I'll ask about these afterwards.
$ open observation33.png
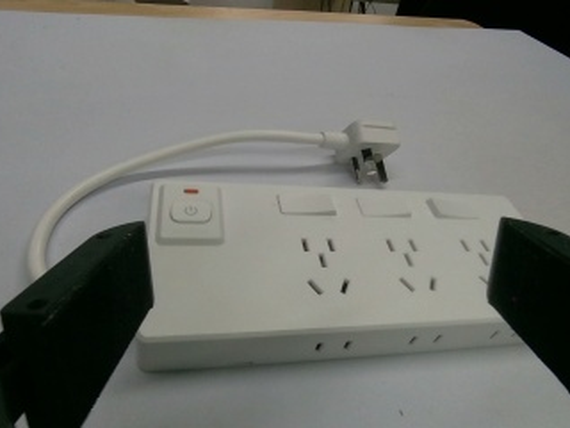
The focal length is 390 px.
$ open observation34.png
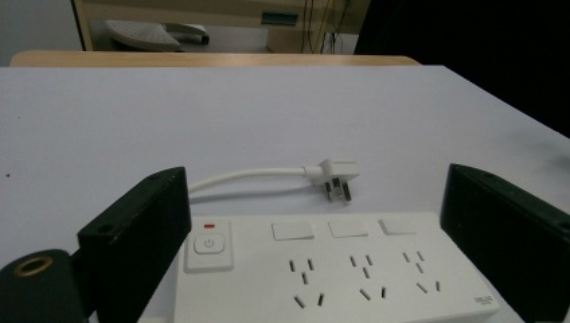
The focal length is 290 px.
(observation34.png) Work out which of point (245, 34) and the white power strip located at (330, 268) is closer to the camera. the white power strip located at (330, 268)
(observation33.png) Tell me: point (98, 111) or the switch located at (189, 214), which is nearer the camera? the switch located at (189, 214)
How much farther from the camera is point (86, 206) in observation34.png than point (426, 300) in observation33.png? 0.045 m
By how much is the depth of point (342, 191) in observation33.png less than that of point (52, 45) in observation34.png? 0.950 m
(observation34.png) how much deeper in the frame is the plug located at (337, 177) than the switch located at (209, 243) 0.078 m
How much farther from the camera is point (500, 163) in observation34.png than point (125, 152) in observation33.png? 0.162 m
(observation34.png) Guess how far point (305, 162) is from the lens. 0.312 m
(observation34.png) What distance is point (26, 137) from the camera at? 0.256 m
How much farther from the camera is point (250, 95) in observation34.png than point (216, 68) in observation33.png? 0.052 m
